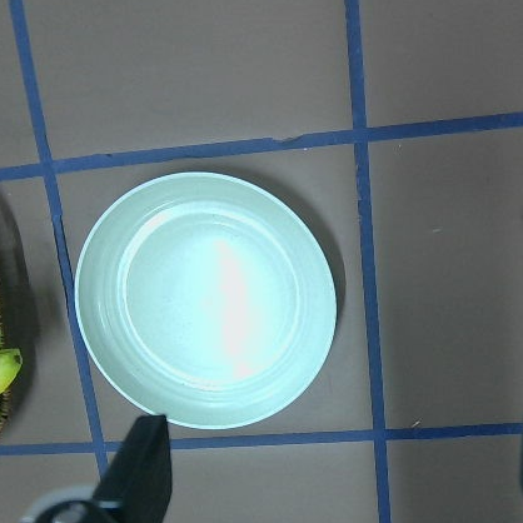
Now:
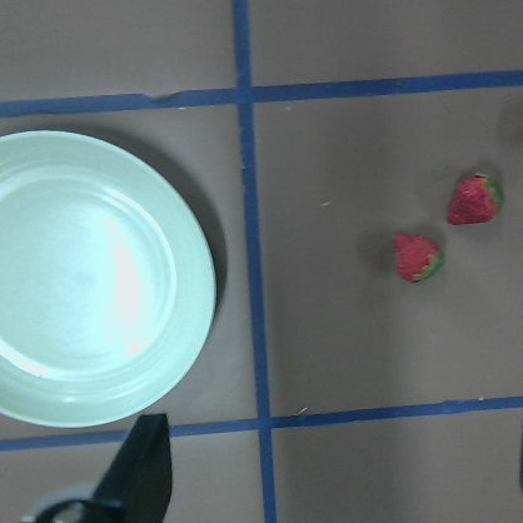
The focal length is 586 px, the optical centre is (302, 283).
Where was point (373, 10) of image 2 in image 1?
[479, 53]
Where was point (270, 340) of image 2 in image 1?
[383, 357]
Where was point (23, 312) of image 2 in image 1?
[168, 328]
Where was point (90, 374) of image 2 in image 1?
[223, 384]
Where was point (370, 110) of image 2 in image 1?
[477, 143]
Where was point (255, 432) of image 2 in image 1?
[371, 442]
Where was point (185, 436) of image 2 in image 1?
[305, 443]
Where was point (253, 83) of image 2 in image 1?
[367, 124]
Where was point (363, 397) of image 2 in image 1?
[472, 412]
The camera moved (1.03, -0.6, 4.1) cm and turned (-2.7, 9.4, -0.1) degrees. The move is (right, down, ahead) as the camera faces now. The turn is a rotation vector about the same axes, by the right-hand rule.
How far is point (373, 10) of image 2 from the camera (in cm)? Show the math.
Match in image 1: (479, 53)
Lens distortion: small
With the camera's turn undone = (479, 53) rotated by (2.7, -9.4, 0.1) degrees = (381, 29)
Shift in y = 29 − 10 = 19 px
Pixels from centre = 29 − 283 = -254 px
Depth = (focal length × move down − pixels from centre × move ahead) / shift = (586 × (-0.6) − (-254) × 4.1) / 19 = (-351.6 − (-1041.4)) / 19 = 689.8 / 19 = 36.3 cm
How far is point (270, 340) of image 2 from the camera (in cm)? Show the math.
Match in image 1: (383, 357)
Lens distortion: small
With the camera's turn undone = (383, 357) rotated by (2.7, -9.4, 0.1) degrees = (286, 329)
Shift in x = 286 − 270 = 16 px
Pixels from centre = 286 − 302 = -16 px
Depth = (focal length × move right − pixels from centre × move ahead) / shift = (586 × 1.03 − (-16) × 4.1) / 16 = (603.58 − (-65.6)) / 16 = 669.18 / 16 = 41.8 cm
